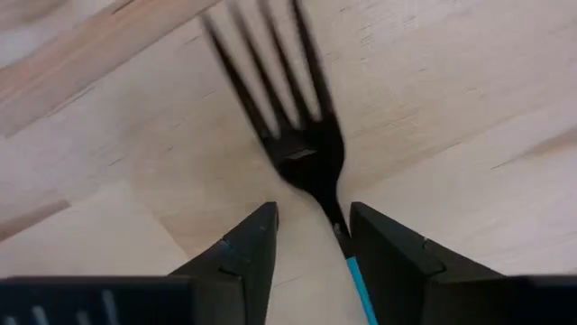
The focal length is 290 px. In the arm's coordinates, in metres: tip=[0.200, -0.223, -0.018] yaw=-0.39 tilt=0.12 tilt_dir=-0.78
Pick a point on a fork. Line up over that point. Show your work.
Fork: at (305, 150)
Going straight down, the gripper lands at: (317, 215)
Gap right in the image: about -0.005 m
Gap up in the image: about 0.029 m
Image right, in the arm's axes = (cos(yaw), sin(yaw)) = (cos(-0.39), sin(-0.39)) = (0.925, -0.380)
Image up, in the arm's axes = (-sin(yaw), cos(yaw)) = (0.380, 0.925)
Move = gap right * image right + gap up * image up = -0.005 * (0.925, -0.380) + 0.029 * (0.380, 0.925) = (0.006, 0.029) m
New position = tip + move = (0.200, -0.223) + (0.006, 0.029) = (0.206, -0.194) m
Distance to move = sqrt(0.006^2 + 0.029^2) = 0.030 m
Lined up before the move (within 0.02 m)? 0.030 >= 0.02, so no
